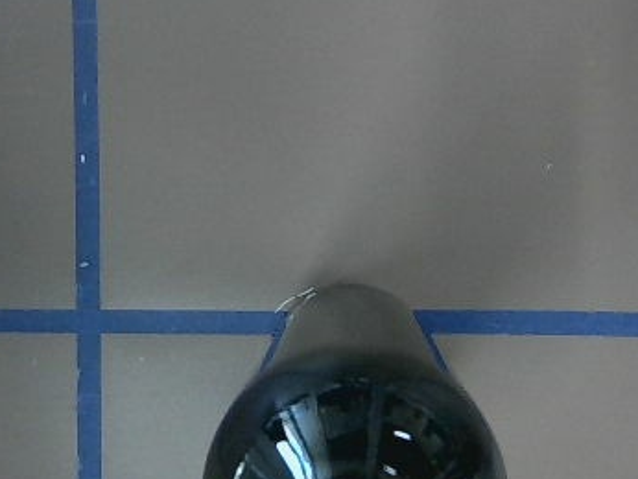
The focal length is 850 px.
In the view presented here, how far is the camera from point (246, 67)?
13.52 inches

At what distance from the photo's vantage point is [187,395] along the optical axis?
13.98 inches

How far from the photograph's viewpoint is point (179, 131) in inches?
13.64

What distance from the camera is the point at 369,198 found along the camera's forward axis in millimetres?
346

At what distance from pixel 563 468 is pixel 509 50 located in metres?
0.17

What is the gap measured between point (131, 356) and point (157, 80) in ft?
0.38

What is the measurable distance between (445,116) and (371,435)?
18.4cm

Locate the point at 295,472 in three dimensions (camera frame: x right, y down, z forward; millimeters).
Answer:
(-5, 51, 187)

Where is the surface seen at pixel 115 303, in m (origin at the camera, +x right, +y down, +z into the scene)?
(-0.084, 0.026, 0.353)

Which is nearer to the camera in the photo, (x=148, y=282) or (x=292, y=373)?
(x=292, y=373)

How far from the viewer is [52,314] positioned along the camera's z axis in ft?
1.16

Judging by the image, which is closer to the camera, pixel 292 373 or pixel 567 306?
pixel 292 373

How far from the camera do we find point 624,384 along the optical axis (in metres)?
0.35

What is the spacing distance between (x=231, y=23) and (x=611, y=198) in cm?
16.8

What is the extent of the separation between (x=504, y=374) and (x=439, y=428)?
165 millimetres

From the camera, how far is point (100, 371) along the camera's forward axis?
0.36m

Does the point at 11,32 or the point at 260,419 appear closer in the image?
the point at 260,419

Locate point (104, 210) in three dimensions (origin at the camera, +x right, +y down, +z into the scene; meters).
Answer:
(-0.088, -0.012, 0.350)

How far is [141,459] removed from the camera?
0.36 meters

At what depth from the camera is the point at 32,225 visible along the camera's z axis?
35.2 cm

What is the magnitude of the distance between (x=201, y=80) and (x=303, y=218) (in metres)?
0.07
